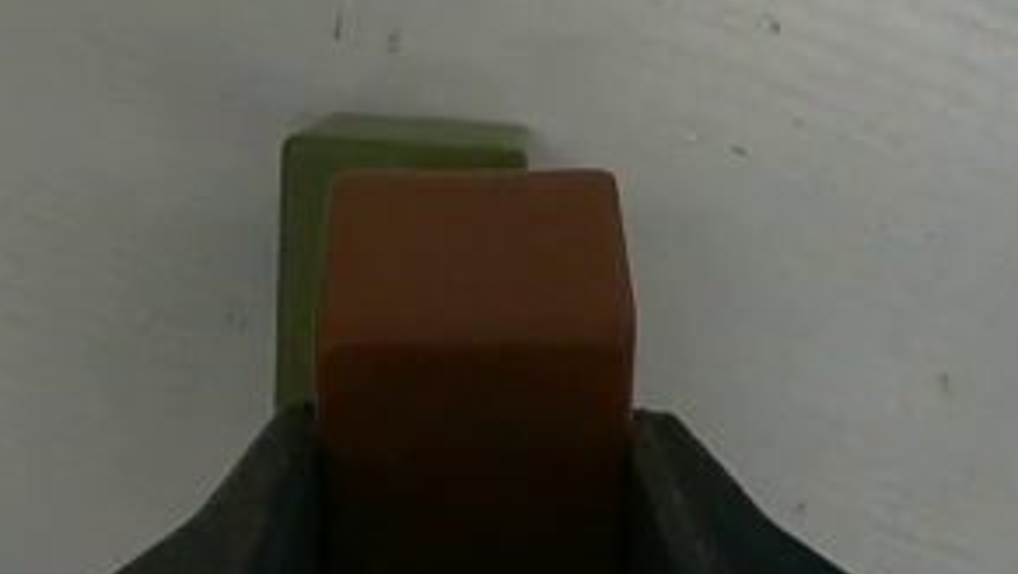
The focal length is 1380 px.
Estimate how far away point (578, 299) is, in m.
0.13
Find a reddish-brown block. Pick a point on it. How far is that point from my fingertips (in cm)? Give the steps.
Where the fingertips would meet: at (487, 412), depth ≈ 14.9 cm
Reddish-brown block: at (477, 386), depth ≈ 12.6 cm
Ahead = object depth - fingertip depth = 12.6 - 14.9 = -2.3 cm
Right of the fingertips ≈ -0.1 cm
Down from the fingertips ≈ -0.5 cm
Total distance = sqrt(ahead^2 + right^2 + down^2) = sqrt((-2.3)^2 + (-0.1)^2 + (-0.5)^2) = 2.4 cm
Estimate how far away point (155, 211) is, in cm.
19.7
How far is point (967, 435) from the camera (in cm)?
19.6
